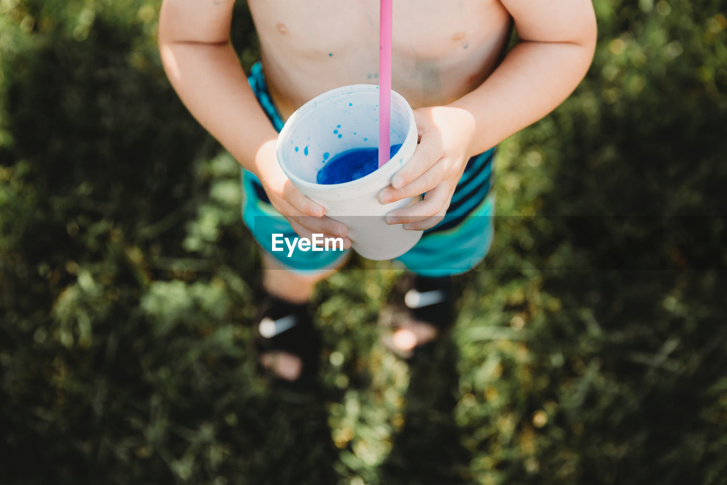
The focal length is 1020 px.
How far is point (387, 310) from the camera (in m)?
1.114
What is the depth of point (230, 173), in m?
1.172
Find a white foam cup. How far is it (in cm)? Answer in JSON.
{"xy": [342, 135], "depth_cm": 69.2}
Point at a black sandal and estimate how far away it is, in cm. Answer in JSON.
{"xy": [288, 339], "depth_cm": 108.7}
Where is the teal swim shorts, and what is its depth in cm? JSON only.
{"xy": [423, 257], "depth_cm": 91.7}
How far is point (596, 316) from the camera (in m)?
1.108
